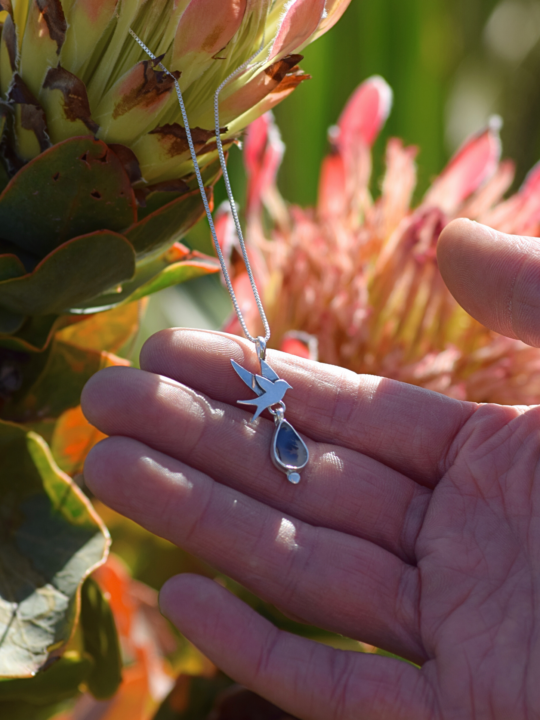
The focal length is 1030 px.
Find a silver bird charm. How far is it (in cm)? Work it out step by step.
Pixel: (285, 432)
Edges: (258, 338), (299, 481)
Span in pixels = sqrt((299 - 258)^2 + (481 - 338)^2) = 149 px
Real span: about 3.2 cm
Distance from the camera = focal length * real span / span in pixels = 1030 * 3.2 / 149 = 22.1 cm
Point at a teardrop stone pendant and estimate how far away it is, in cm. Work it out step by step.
Pixel: (289, 451)
Edges: (281, 420), (296, 484)
Span in pixels = sqrt((296 - 281)^2 + (484 - 420)^2) = 66 px
Real span: about 1.4 cm
Distance from the camera = focal length * real span / span in pixels = 1030 * 1.4 / 66 = 21.8 cm
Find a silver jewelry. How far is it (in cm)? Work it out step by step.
Pixel: (265, 381)
Edges: (129, 28), (294, 482)
Span in pixels = sqrt((294 - 129)^2 + (482 - 28)^2) = 483 px
Real span: about 10.4 cm
Distance from the camera = focal length * real span / span in pixels = 1030 * 10.4 / 483 = 22.2 cm
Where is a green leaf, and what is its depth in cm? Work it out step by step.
Pixel: (154, 280)
Edges: (78, 309), (215, 258)
Span in pixels = sqrt((215 - 78)^2 + (309 - 258)^2) = 146 px
Real span: about 3.2 cm
Distance from the camera = focal length * real span / span in pixels = 1030 * 3.2 / 146 = 22.6 cm
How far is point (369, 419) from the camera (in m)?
0.227
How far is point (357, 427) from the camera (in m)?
0.228
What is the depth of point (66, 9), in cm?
19.2
